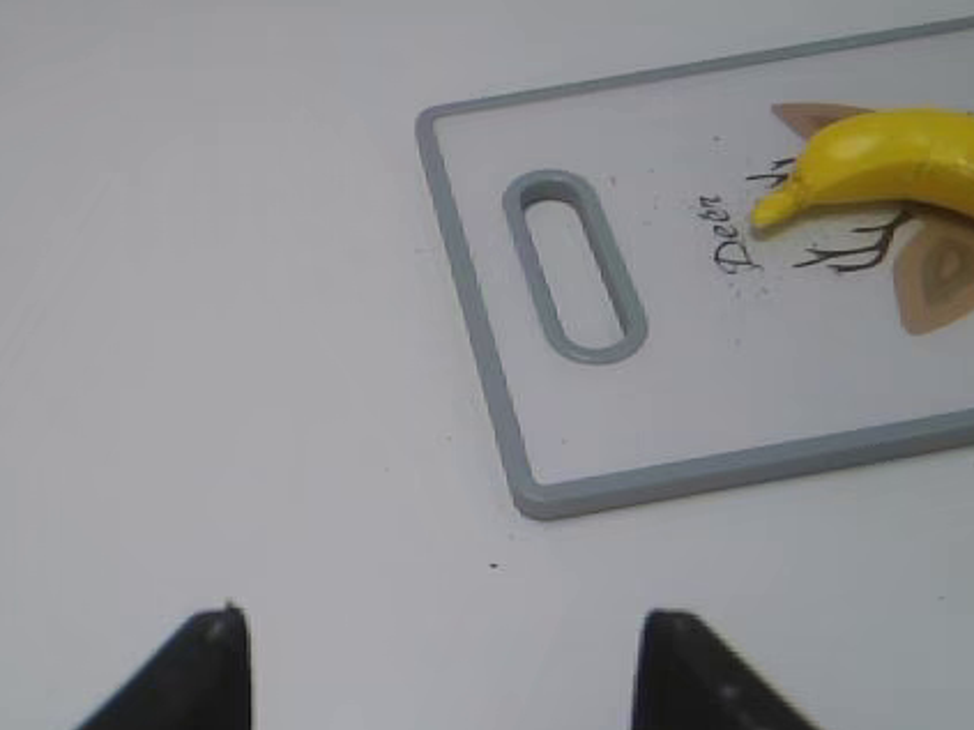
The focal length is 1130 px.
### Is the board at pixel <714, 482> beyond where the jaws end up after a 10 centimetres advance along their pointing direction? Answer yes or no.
Yes

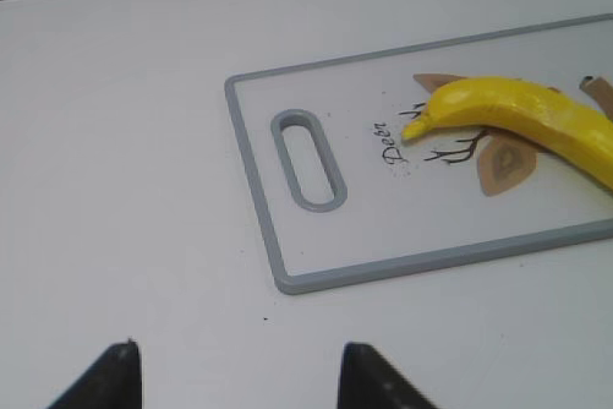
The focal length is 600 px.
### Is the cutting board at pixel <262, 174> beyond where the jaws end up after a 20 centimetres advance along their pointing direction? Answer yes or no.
Yes

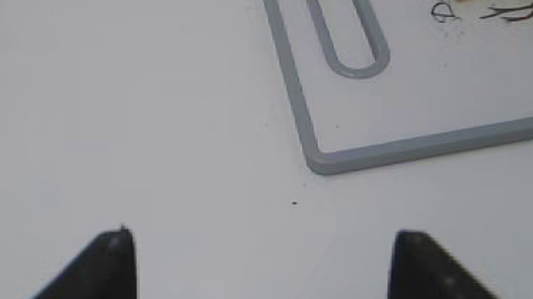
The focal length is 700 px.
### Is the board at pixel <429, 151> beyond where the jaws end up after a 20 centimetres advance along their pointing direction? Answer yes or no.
Yes

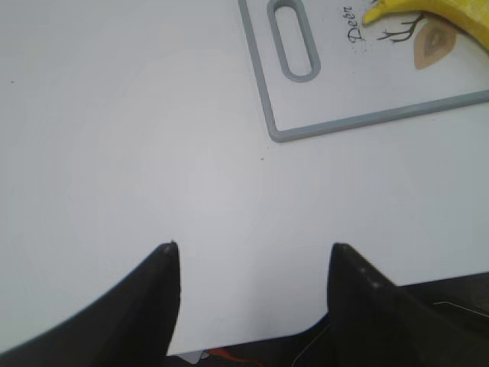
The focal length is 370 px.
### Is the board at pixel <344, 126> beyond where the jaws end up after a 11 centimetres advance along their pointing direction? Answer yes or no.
Yes

